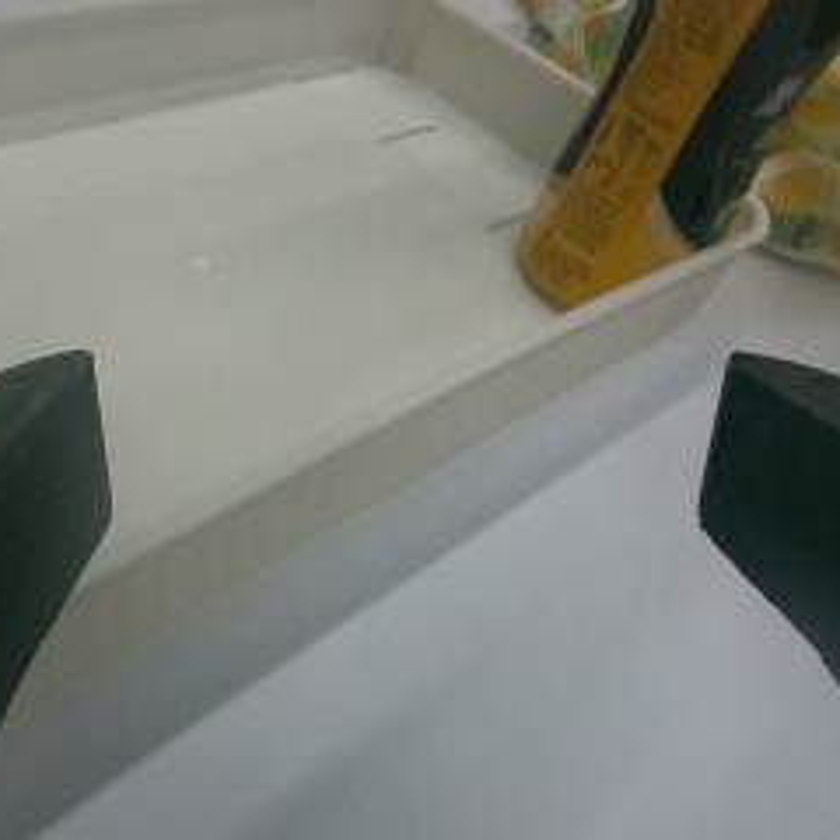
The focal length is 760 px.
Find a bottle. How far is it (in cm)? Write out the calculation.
Position in the image: (638, 166)
Opposite edges: (606, 84), (750, 177)
Size in the image = √((750 − 606)² + (177 − 84)²) = 171 px
True size ≈ 4.8 cm
Depth = focal length × true size ÷ size in the image = 760 × 4.8 ÷ 171 = 21.3 cm
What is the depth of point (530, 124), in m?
0.307
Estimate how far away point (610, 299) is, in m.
0.198
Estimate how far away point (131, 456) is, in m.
0.186
